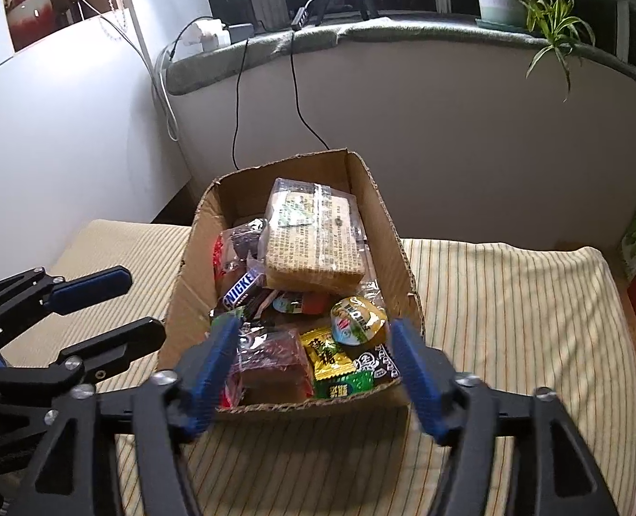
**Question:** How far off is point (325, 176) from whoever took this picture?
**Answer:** Maybe 0.33 m.

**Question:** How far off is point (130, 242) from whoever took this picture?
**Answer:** Maybe 0.38 m.

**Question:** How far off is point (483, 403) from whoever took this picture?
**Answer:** Maybe 0.06 m.

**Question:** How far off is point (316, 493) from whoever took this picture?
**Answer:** Maybe 0.15 m.

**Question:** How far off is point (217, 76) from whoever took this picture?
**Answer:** Maybe 0.50 m.

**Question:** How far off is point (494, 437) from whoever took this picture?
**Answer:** Maybe 0.05 m.

